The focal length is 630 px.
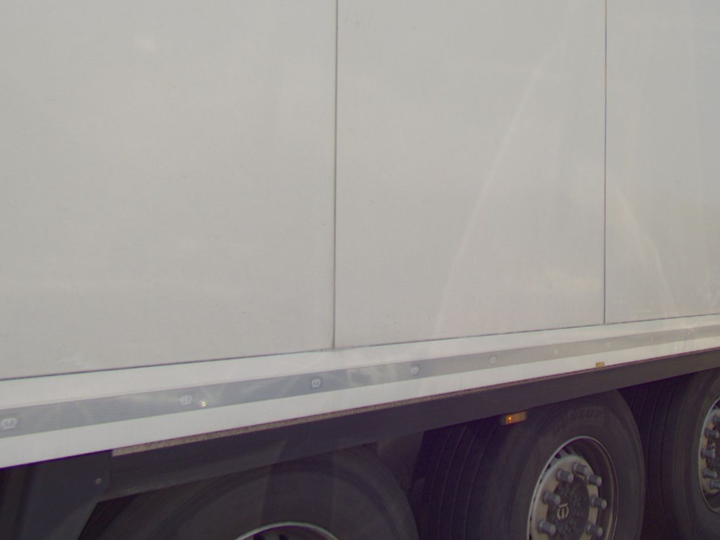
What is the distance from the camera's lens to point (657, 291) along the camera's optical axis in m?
2.57

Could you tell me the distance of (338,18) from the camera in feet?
4.50

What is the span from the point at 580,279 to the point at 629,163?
0.65 meters

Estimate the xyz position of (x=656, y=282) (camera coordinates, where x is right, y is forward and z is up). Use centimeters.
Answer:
(124, 254, -5)

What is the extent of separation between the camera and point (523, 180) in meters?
1.79

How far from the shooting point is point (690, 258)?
2724mm

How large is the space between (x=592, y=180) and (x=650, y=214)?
560mm

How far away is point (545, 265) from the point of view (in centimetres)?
183

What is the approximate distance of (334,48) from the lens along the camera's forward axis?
52.5 inches

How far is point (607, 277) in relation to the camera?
233 cm

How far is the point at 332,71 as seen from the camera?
1.33 m

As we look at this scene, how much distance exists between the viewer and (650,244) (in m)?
2.54

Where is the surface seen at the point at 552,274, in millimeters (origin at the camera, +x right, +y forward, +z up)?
(627, 2003, -14)

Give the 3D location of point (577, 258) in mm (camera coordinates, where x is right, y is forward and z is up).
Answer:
(798, 2250, 38)
